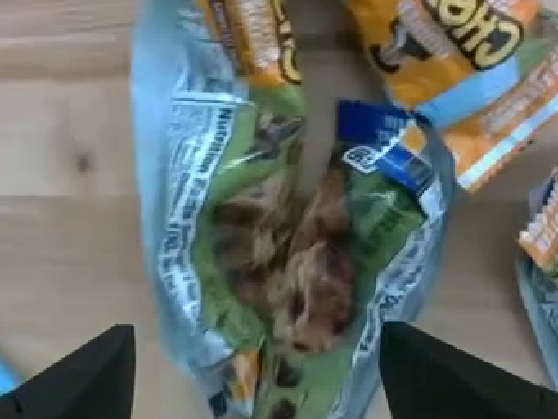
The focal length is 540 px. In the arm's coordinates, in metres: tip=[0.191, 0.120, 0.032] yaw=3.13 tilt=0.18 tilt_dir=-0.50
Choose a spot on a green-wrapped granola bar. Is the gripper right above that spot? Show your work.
Green-wrapped granola bar: pixel (275, 247)
Where the gripper would land: (278, 313)
Gap right in the picture: about -0.002 m
Gap up in the picture: about 0.014 m
Picture right, in the arm's axes = (cos(yaw), sin(yaw)) = (cos(3.13), sin(3.13)) = (-1.000, 0.012)
Picture up, in the arm's axes = (-sin(yaw), cos(yaw)) = (-0.012, -1.000)
Move = gap right * picture right + gap up * picture up = -0.002 * (-1.000, 0.012) + 0.014 * (-0.012, -1.000) = (0.002, -0.014) m
New position = tip + move = (0.191, 0.120) + (0.002, -0.014) = (0.193, 0.106) m
Length of the move = sqrt(0.002^2 + (-0.014)^2) = 0.014 m
Lined up (within 0.02 m)? 0.014 < 0.02, so yes
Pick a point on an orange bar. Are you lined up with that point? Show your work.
Orange bar: pixel (467, 43)
Where the gripper would land: (278, 313)
Gap right in the picture: about 0.037 m
Gap up in the picture: about 0.061 m
Picture right, in the arm's axes = (cos(yaw), sin(yaw)) = (cos(3.13), sin(3.13)) = (-1.000, 0.012)
Picture up, in the arm's axes = (-sin(yaw), cos(yaw)) = (-0.012, -1.000)
Move = gap right * picture right + gap up * picture up = 0.037 * (-1.000, 0.012) + 0.061 * (-0.012, -1.000) = (-0.038, -0.061) m
New position = tip + move = (0.191, 0.120) + (-0.038, -0.061) = (0.153, 0.059) m
Length of the move = sqrt((-0.038)^2 + (-0.061)^2) = 0.072 m
Lined up (within 0.02 m)? 0.072 >= 0.02, so no
